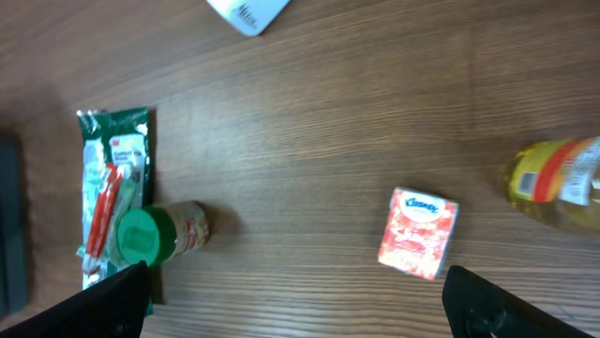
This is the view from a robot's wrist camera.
<question>Which direction, left or right, in the image should the bottle located at [161, 231] be carried to place it onto the orange Kleenex tissue pack?</question>
<answer>right</answer>
<question>From which side should air be blown at the orange Kleenex tissue pack to move it away from the photo's middle, right or left?</question>
<answer>left</answer>
<question>Looking at this photo's reflection in a mirror, which side of the picture is the bottle located at [161, 231] on, left or right?</question>
<answer>right</answer>
